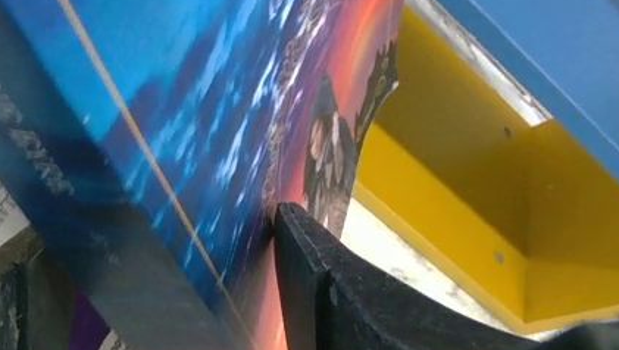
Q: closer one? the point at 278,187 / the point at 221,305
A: point at 221,305
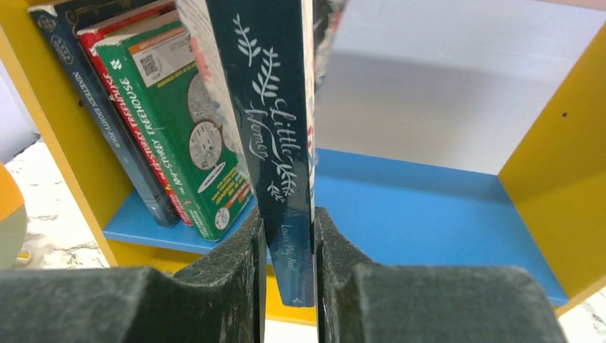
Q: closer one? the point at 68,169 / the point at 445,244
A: point at 68,169
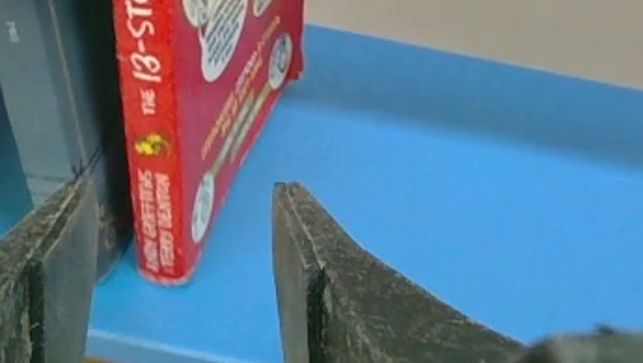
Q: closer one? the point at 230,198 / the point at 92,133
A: point at 92,133
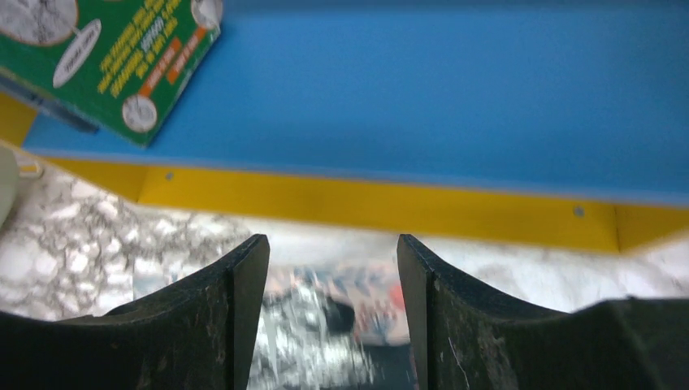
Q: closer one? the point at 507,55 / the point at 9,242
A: point at 507,55
